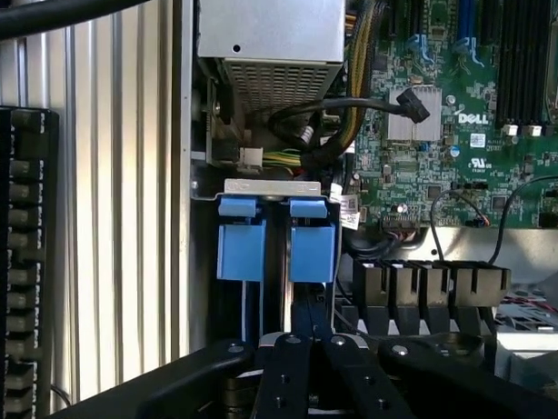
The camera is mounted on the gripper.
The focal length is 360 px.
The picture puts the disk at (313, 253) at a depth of 16.8 centimeters.
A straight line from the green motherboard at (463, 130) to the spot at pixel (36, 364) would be 42.0 centimeters long.
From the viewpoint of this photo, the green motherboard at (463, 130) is 30.6 centimeters away.
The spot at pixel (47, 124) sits 29.8 centimeters from the camera.
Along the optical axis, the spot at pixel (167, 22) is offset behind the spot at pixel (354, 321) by 8.0 centimeters.
